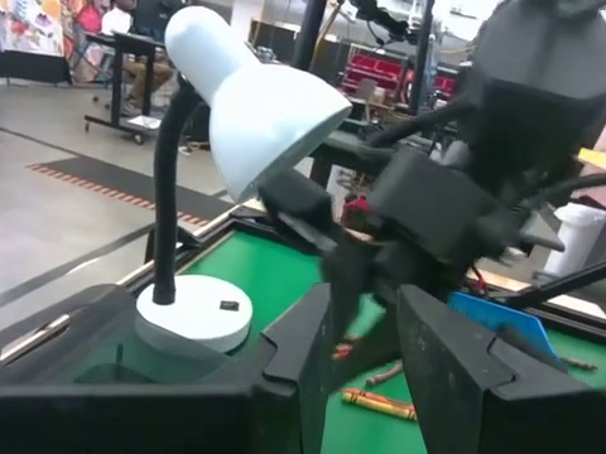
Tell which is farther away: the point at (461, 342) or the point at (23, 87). point at (23, 87)
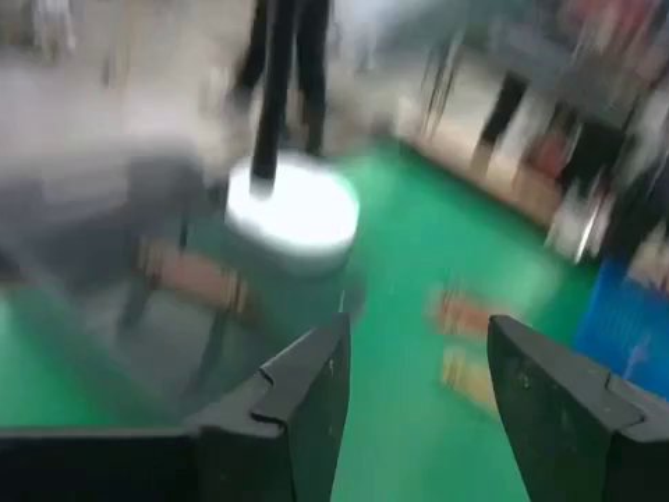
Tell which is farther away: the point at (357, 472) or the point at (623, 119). point at (623, 119)
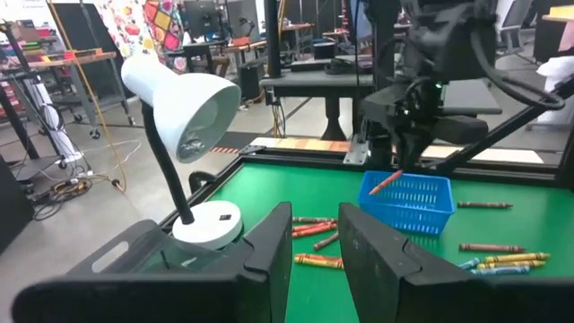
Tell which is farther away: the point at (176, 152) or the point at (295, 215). point at (295, 215)
